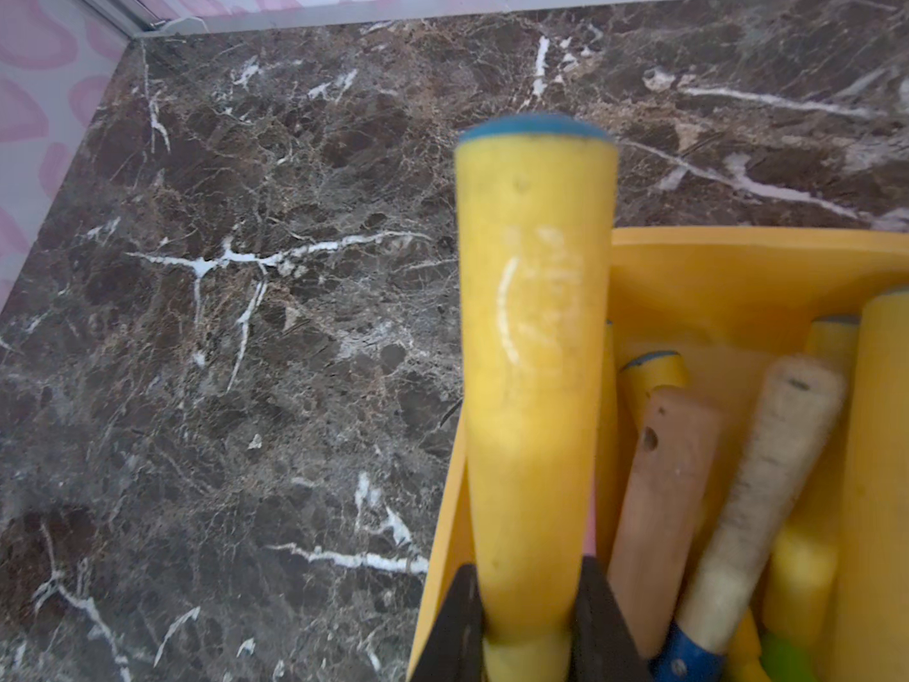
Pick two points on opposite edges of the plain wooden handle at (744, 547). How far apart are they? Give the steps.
Real span ≈ 8.9 cm
Edge pixels: (706, 650), (815, 359)
Span in pixels = √((815 - 706)² + (650 - 359)²) = 311 px
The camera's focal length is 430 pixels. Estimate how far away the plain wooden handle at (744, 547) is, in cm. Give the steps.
Distance from the camera = focal length · real span / span in pixels = 430 · 8.9 / 311 = 12.3 cm
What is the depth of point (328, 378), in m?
0.255
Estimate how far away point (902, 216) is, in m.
0.175
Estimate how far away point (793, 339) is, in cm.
16.1
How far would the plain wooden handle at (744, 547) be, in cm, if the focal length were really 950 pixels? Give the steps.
Distance from the camera = focal length · real span / span in pixels = 950 · 8.9 / 311 = 27.2 cm
